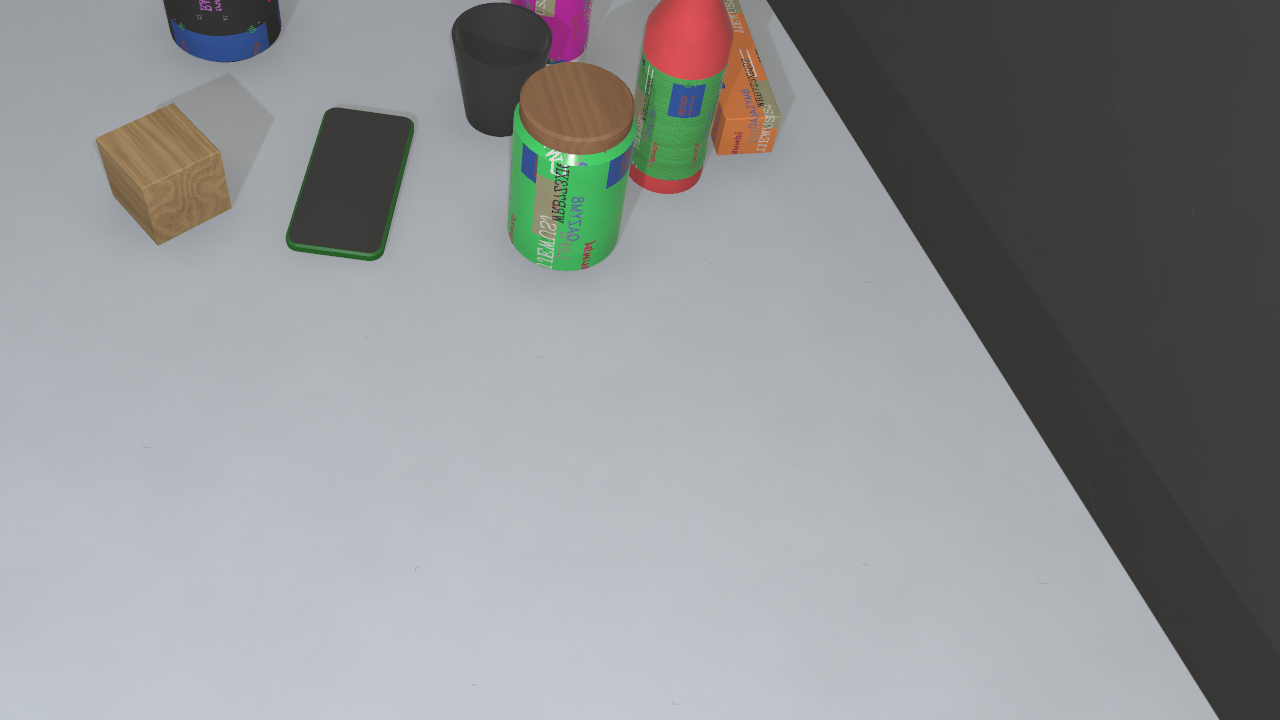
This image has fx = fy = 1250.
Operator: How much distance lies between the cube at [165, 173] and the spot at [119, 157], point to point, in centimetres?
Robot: around 3.4 cm
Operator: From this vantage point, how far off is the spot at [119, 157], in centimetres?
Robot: around 83.3 cm
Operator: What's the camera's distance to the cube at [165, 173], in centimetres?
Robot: around 83.0 cm
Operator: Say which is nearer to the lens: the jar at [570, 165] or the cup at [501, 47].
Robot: the jar
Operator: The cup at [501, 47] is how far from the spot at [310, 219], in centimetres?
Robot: around 20.6 cm
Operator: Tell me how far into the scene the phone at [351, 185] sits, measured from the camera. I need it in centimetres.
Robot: around 91.0 cm
